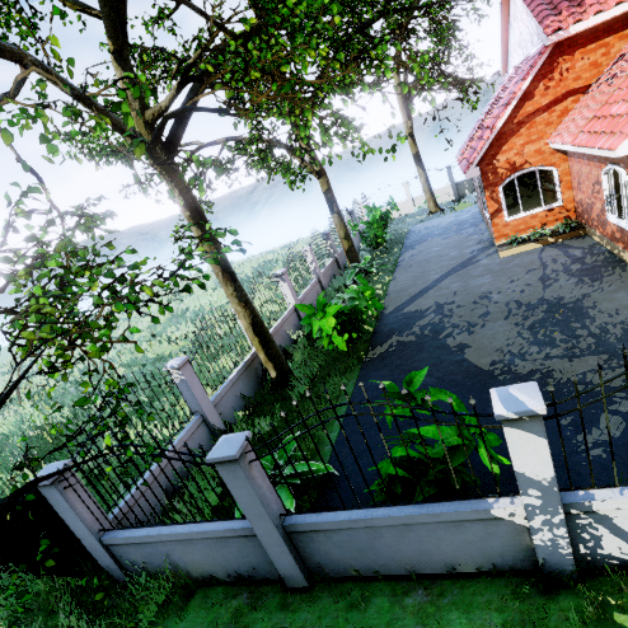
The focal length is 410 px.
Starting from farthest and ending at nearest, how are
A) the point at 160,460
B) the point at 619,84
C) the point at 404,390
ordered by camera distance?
the point at 619,84 → the point at 404,390 → the point at 160,460

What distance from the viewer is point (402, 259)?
2028 centimetres

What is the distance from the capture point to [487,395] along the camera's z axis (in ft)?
25.9

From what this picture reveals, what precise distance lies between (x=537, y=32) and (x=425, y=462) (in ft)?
54.9

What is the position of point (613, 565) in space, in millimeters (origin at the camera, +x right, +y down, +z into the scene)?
(3217, 2702, 4041)

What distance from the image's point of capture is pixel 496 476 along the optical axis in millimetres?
4394

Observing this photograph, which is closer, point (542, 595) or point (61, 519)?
point (542, 595)

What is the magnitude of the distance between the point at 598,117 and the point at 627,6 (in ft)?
13.6

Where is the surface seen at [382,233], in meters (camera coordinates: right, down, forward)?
(3.74, -4.31, 22.05)

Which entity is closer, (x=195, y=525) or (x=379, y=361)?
(x=195, y=525)

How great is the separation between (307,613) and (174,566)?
2.43m

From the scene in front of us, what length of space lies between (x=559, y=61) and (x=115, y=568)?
17941mm

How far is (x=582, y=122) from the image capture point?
37.9 ft

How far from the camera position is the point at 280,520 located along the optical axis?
17.0 ft

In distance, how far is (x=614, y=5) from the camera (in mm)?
12010

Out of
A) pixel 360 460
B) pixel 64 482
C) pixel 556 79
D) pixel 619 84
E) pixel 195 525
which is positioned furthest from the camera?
pixel 556 79

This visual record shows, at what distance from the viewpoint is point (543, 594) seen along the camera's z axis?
4.08 m

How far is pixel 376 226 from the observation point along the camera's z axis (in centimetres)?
2124

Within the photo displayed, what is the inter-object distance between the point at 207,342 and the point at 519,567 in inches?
611

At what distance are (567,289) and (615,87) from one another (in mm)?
5592

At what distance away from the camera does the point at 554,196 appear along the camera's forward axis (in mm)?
14643

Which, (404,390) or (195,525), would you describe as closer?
(404,390)

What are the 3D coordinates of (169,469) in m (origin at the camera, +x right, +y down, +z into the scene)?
(-2.86, 3.14, 8.22)
